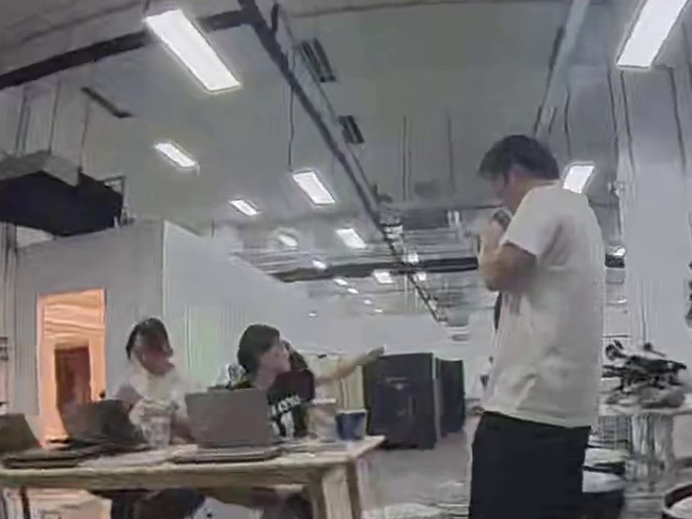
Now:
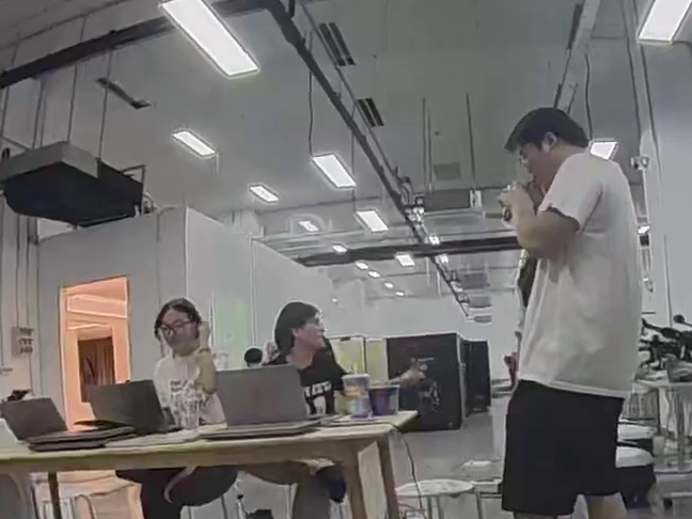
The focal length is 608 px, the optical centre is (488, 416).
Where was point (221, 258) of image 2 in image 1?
[198, 273]
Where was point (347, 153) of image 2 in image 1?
[327, 170]
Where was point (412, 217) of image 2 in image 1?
[390, 235]
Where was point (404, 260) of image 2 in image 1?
[382, 277]
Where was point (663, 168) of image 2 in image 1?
[640, 192]
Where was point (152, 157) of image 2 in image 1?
[132, 168]
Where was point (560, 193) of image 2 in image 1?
[519, 227]
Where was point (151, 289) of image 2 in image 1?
[127, 302]
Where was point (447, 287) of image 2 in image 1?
[425, 305]
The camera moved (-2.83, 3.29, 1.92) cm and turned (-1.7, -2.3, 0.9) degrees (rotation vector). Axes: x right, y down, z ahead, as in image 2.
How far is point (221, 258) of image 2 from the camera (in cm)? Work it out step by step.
In image 1: (198, 273)
Lens distortion: too large to triangulate
Depth by eye ≈ 682.2 cm
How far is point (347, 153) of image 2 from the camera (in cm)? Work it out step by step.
In image 1: (327, 170)
Lens distortion: too large to triangulate
Depth by eye ≈ 745.0 cm
